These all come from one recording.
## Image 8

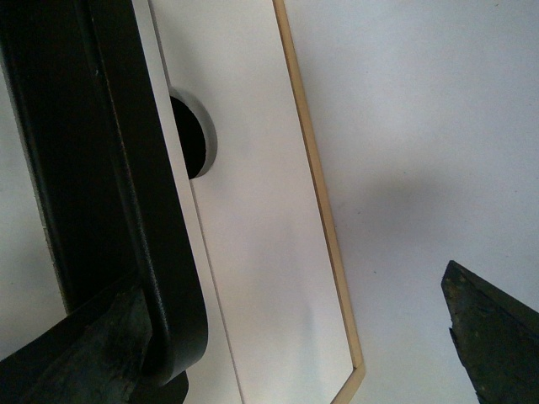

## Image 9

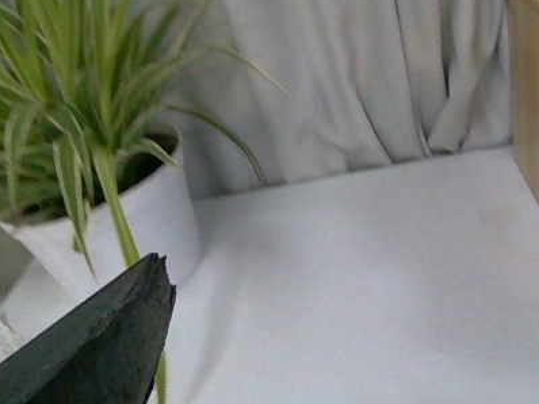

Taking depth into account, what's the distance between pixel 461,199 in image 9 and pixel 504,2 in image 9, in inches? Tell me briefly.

Looks like 8.0 in.

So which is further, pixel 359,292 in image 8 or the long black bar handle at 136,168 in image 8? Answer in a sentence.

Pixel 359,292 in image 8 is more distant.

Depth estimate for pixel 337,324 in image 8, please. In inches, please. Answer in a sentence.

It's roughly 8.3 in from the lens.

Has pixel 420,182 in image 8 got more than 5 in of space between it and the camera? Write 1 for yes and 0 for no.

1

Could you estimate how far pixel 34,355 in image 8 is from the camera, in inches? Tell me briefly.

2.5 in from the camera.

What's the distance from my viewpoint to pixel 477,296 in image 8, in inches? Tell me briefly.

Looks like 3.3 in.

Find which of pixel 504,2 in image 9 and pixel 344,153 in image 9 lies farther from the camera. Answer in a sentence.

The farther one is pixel 344,153 in image 9.

